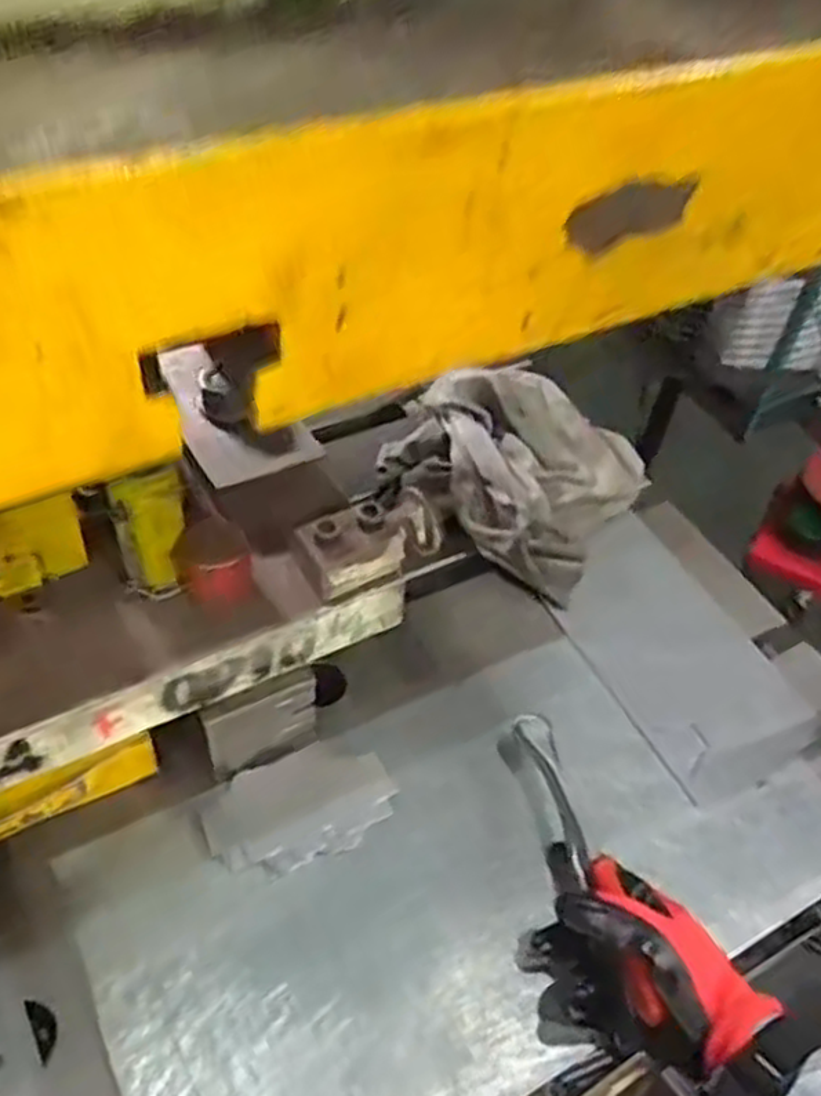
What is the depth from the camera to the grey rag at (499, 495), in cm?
83.0
